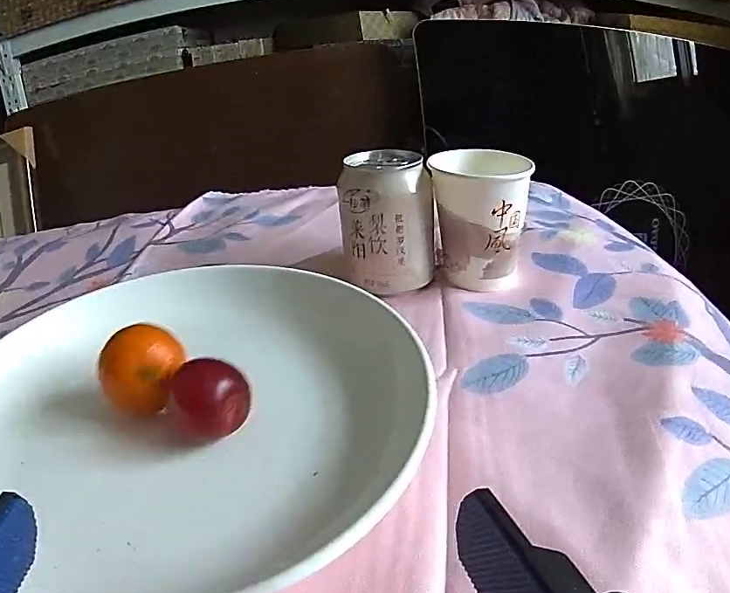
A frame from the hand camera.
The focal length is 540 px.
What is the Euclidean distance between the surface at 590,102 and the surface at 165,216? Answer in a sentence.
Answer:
The real-world distance between the surface at 590,102 and the surface at 165,216 is approximately 0.887 meters.
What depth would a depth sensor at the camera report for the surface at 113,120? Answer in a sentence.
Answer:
The depth of the surface at 113,120 is 1.044 meters.
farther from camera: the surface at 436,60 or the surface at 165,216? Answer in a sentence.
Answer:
Comparing how far the surface at 436,60 and the surface at 165,216 are from the camera, the farther is the surface at 436,60.
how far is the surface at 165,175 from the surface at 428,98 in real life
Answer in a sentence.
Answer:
As the crow flies, the surface at 428,98 to the surface at 165,175 is 0.576 meters.
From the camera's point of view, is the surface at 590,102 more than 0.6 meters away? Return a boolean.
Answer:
True
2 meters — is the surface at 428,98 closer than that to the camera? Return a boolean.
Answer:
True
